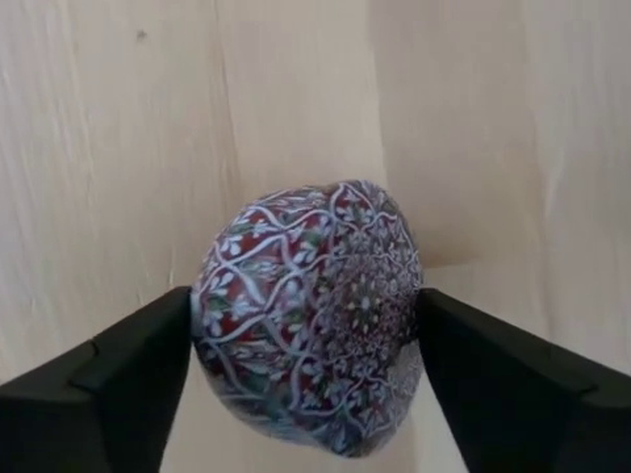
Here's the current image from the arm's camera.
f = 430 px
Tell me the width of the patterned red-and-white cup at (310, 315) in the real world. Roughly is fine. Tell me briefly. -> In reality, the patterned red-and-white cup at (310, 315) is 2 in wide.
